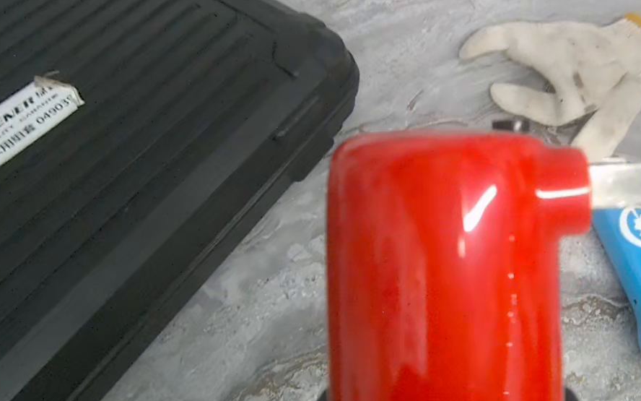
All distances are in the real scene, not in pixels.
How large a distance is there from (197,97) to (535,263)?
286 millimetres

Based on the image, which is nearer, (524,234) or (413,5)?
(524,234)

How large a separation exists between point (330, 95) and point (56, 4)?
201mm

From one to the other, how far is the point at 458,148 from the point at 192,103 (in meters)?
0.279

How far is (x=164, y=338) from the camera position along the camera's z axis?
34.5 cm

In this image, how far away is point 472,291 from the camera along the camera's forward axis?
60mm

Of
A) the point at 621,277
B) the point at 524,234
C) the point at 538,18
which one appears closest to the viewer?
the point at 524,234

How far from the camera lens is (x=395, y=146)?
0.065 metres

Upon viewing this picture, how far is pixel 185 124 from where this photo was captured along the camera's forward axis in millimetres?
314

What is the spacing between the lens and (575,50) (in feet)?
1.138

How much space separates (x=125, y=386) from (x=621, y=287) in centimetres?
31.2

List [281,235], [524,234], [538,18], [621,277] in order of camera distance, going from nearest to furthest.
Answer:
[524,234] → [621,277] → [281,235] → [538,18]

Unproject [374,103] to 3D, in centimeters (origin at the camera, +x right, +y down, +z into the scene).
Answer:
(4.5, -7.4, 39.3)

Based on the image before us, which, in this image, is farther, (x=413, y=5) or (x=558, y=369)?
(x=413, y=5)

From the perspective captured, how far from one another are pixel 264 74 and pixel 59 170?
11.9 cm

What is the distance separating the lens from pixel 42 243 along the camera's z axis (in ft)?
0.977

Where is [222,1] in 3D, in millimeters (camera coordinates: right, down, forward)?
(-64, -130, 355)

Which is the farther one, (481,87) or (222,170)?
(481,87)

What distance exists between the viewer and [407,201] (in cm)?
6.1

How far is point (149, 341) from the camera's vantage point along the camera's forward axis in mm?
328

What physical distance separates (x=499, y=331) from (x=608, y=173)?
0.029 metres

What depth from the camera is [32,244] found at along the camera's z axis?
298 millimetres

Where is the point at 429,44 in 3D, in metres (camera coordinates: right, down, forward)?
(0.096, -0.129, 0.410)
